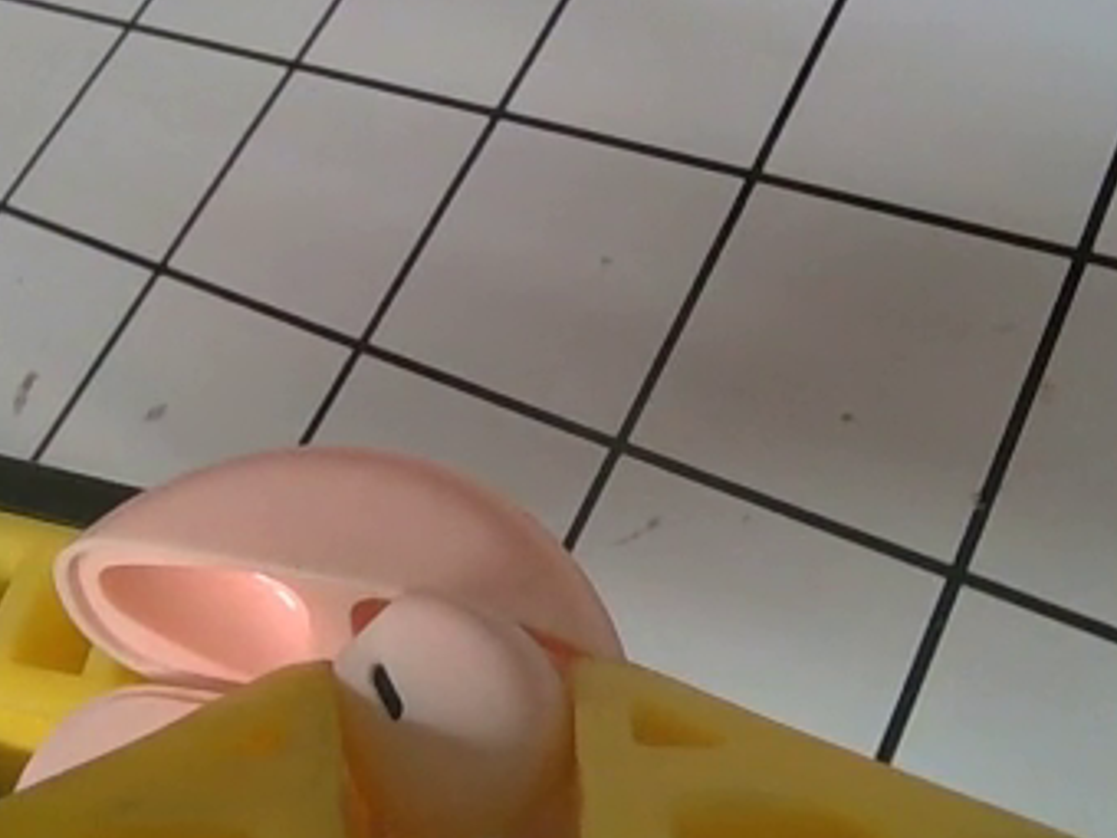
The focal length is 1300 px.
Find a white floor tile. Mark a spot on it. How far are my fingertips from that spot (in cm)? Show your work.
Where the fingertips would meet: pixel (458, 742), depth: about 9.3 cm
White floor tile: pixel (842, 379), depth: about 37.1 cm
Ahead = object depth - fingertip depth = 37.1 - 9.3 = 27.8 cm
Right of the fingertips: about 11.6 cm
Down from the fingertips: about -0.1 cm
Distance = sqrt(ahead^2 + right^2 + down^2) = sqrt(27.8^2 + 11.6^2 + (-0.1)^2) = 30.1 cm
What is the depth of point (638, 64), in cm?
46.0
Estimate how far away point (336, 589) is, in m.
0.095
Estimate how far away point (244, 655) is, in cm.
10.5
